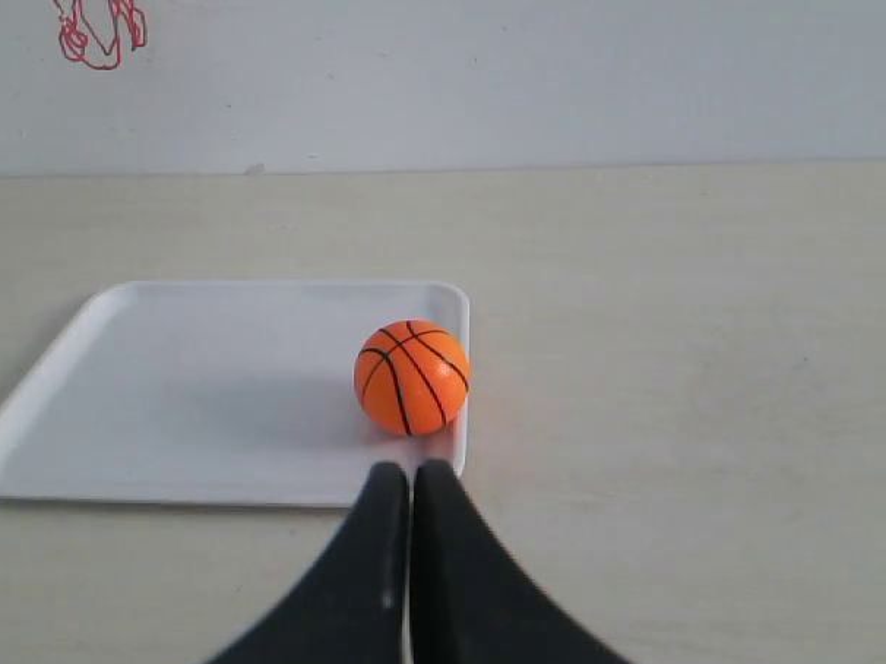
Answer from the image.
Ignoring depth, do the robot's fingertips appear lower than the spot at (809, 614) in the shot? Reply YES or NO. NO.
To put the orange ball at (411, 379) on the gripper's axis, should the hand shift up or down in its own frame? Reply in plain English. Move the gripper down.
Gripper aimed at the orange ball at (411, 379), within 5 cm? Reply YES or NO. NO
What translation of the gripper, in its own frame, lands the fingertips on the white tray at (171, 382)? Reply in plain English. Shift 14.4 cm left, 11.6 cm down and 29.8 cm forward.
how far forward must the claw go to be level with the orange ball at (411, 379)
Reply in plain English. 21.5 cm forward.
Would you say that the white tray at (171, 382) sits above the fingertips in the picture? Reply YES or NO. YES.
